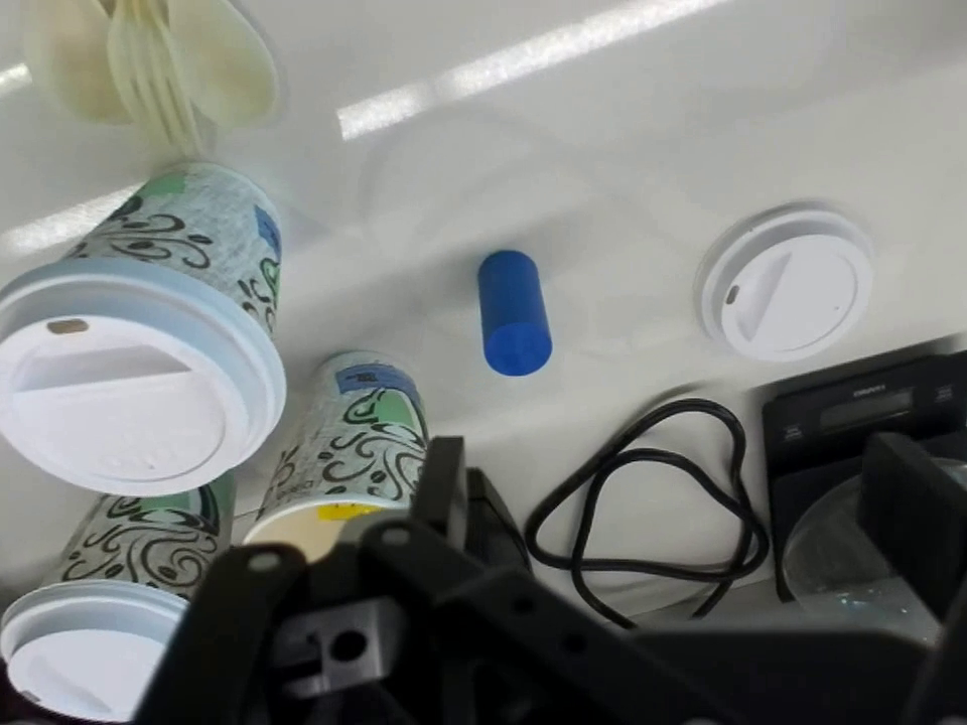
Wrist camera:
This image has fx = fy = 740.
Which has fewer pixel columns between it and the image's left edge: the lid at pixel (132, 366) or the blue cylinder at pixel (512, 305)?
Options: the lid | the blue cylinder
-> the lid
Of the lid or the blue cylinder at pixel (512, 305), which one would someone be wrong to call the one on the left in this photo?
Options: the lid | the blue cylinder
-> the blue cylinder
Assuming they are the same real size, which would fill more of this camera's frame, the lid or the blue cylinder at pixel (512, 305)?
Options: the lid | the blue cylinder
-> the lid
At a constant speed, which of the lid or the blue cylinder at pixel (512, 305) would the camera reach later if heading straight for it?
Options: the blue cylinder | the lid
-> the blue cylinder
